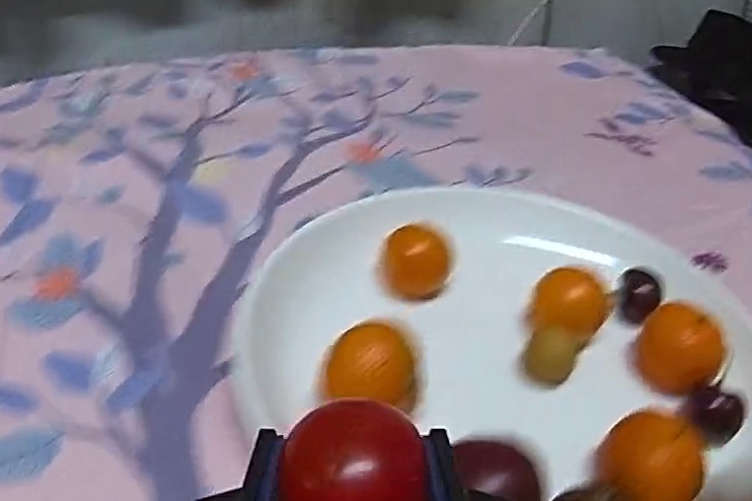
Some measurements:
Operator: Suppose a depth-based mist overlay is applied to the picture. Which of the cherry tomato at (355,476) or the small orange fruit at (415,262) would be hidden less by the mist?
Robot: the cherry tomato
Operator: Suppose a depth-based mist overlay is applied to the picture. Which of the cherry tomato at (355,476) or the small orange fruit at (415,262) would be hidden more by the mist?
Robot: the small orange fruit
